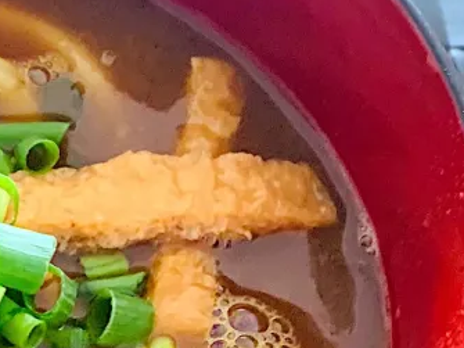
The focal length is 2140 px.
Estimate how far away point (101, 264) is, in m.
0.302
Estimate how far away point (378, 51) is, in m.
0.292
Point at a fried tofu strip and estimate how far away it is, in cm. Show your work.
Pixel: (172, 200)
Opposite edges: (20, 205), (327, 194)
Size in pixels = √((327 − 20)² + (205 − 194)²) = 307 px
Real size ≈ 4.4 cm
Distance = focal length × real size / size in pixels = 2140 × 4.4 / 307 = 30.7 cm
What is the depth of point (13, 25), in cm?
33.3
